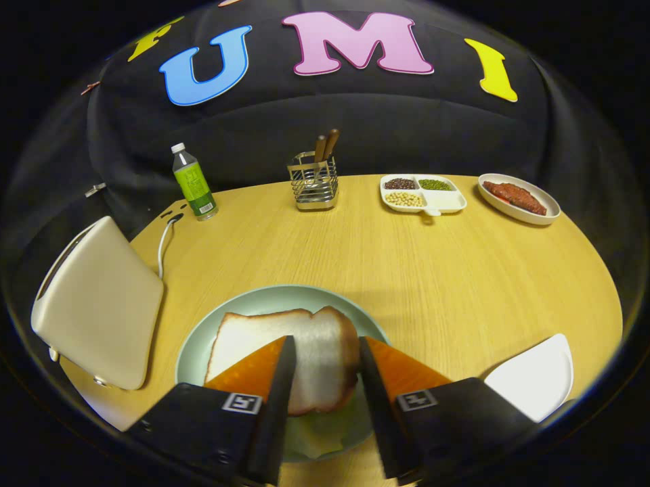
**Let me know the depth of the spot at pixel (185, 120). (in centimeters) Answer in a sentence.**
The estimated depth of the spot at pixel (185, 120) from the camera is 46.3 centimeters.

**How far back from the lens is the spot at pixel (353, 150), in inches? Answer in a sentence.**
Relative to the camera, the spot at pixel (353, 150) sits at a depth of 20.3 inches.

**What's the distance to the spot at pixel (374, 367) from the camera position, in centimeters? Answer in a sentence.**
The spot at pixel (374, 367) is at a depth of 9.7 centimeters.

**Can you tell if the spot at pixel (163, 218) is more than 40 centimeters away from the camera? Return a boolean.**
true

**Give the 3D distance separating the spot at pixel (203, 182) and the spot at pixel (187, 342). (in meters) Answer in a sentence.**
The actual distance between the spot at pixel (203, 182) and the spot at pixel (187, 342) is close to 0.409 meters.

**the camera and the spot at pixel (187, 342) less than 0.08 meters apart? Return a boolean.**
false

